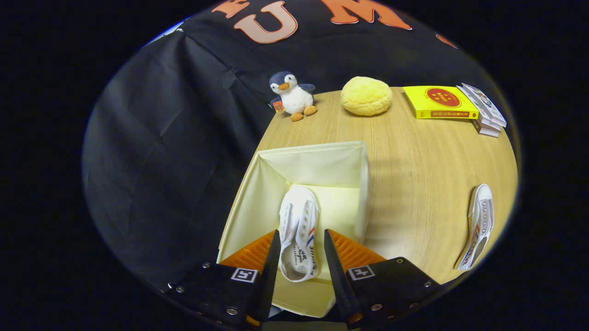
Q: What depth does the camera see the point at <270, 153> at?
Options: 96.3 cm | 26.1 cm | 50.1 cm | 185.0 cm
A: 26.1 cm
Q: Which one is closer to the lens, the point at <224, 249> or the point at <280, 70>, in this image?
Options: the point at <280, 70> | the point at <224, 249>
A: the point at <224, 249>
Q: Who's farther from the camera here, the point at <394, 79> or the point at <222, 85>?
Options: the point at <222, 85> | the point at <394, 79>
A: the point at <222, 85>
